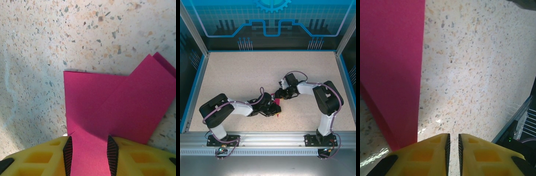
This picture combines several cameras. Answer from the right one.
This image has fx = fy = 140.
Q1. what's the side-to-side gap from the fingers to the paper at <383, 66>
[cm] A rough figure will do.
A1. Around 3 centimeters left.

